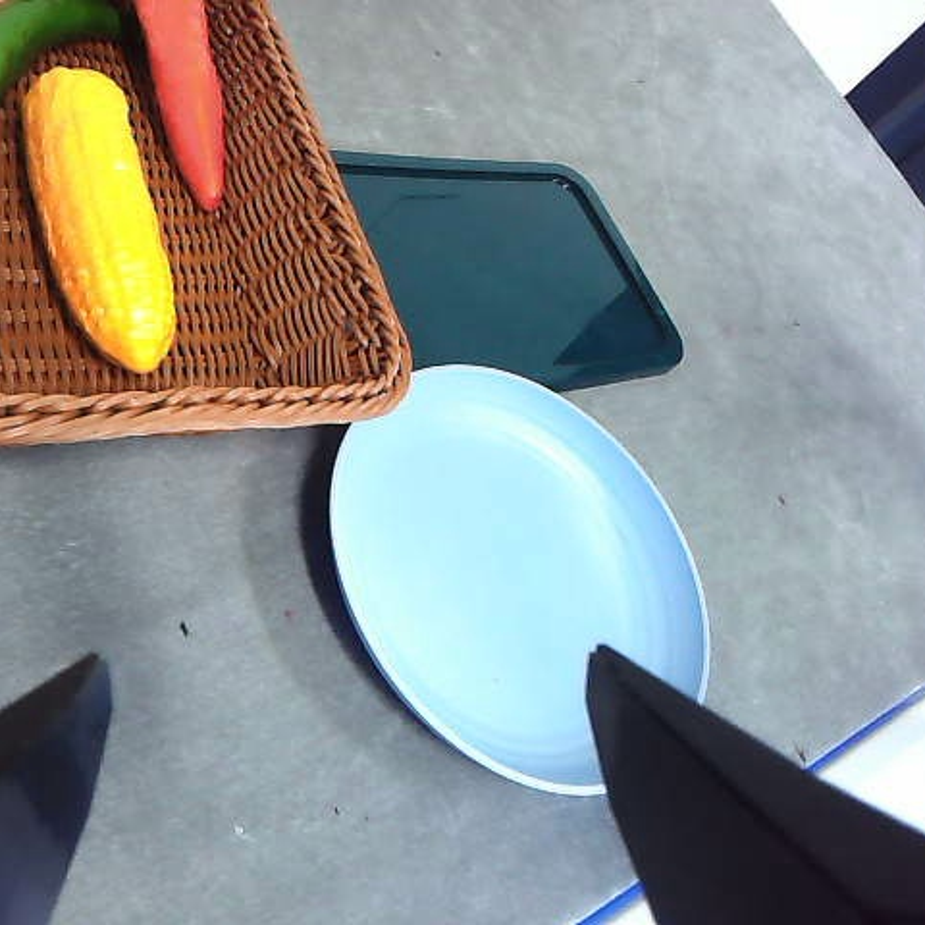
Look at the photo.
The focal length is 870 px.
In the camera view, which side of the yellow-orange corn, left or right, faces toward the gripper?
Answer:
Right.
Suppose the right side of the image were blacked out. Would the yellow-orange corn be hidden?
Answer:
No.
